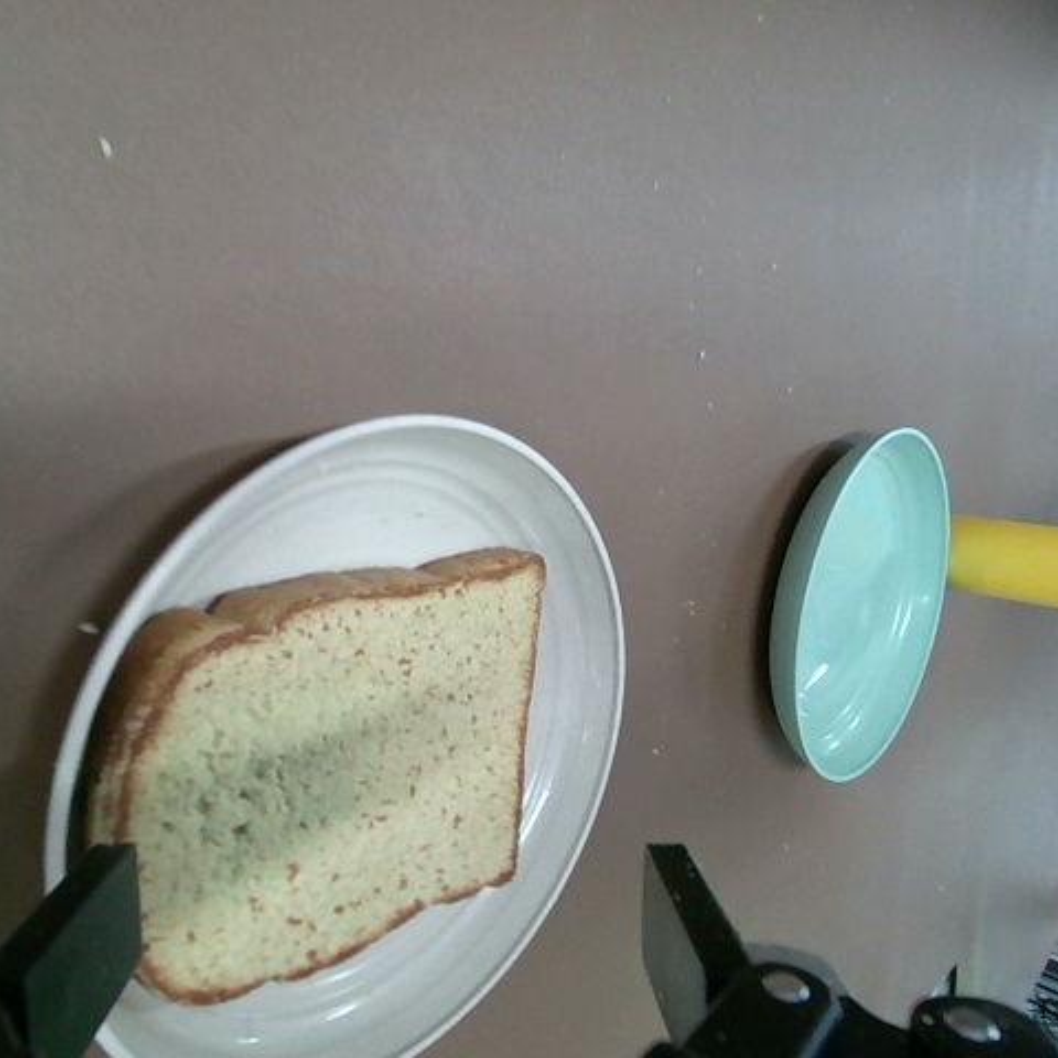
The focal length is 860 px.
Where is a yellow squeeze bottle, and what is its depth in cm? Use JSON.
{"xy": [1048, 565], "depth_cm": 51.5}
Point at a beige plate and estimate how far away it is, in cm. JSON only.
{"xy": [585, 640], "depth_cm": 30.7}
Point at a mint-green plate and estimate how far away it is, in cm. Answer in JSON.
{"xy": [860, 607], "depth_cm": 51.2}
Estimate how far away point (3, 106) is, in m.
0.17
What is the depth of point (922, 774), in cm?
66.5
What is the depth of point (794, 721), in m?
0.43
